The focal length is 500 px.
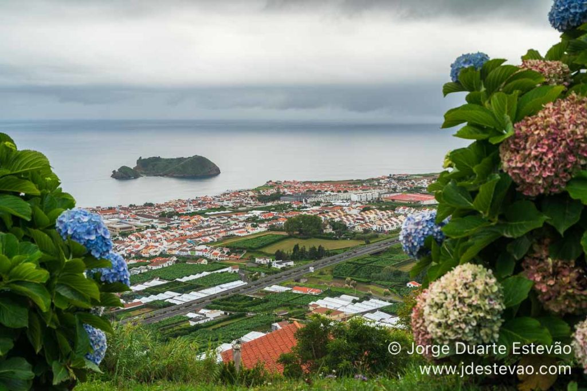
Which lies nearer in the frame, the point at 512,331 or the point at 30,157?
the point at 512,331

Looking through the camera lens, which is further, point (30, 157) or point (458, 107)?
point (30, 157)

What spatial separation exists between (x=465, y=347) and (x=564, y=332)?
0.31 metres

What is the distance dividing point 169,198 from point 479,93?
34.1 metres

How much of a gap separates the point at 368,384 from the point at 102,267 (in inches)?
52.8

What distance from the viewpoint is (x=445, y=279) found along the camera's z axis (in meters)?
1.59

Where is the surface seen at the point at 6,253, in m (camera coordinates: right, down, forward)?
(-1.02, 0.21, 1.77)

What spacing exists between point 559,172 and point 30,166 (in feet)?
6.54

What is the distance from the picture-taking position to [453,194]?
169cm

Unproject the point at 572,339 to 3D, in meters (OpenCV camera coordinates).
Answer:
(0.90, 0.46, 1.60)

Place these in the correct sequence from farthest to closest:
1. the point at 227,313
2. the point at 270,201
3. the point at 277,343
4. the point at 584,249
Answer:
the point at 270,201 > the point at 227,313 > the point at 277,343 > the point at 584,249

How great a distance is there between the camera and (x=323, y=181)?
132 ft

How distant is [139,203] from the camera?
31156 millimetres

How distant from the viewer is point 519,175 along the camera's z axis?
158cm

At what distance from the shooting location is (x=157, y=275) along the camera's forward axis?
16.1 m

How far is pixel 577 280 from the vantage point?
62.6 inches

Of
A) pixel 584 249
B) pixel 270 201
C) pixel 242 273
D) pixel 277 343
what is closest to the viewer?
pixel 584 249

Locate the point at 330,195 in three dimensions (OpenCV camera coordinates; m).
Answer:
(2.28, 0.00, 30.69)

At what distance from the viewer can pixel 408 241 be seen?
6.68ft

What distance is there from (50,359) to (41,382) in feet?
0.49

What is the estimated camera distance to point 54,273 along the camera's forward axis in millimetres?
1862

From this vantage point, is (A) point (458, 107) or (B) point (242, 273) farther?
(B) point (242, 273)

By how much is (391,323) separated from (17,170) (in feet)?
24.0
